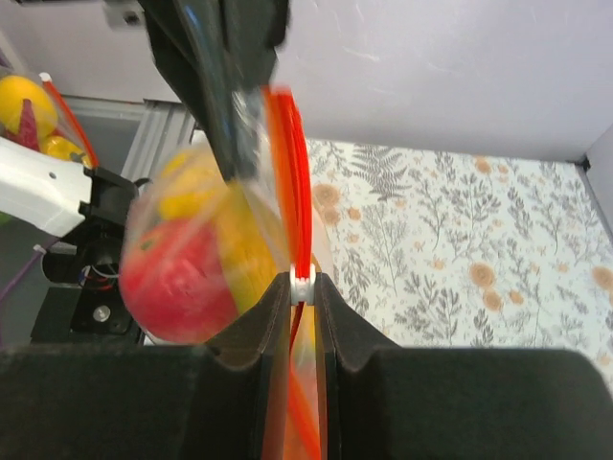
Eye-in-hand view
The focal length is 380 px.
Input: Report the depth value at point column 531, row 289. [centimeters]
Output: 55
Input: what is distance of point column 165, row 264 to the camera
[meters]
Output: 0.21
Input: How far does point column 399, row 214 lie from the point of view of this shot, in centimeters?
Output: 60
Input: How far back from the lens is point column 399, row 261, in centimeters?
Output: 55
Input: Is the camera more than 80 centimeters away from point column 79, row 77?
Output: Nope.
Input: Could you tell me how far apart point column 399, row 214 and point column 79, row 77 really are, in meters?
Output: 0.58
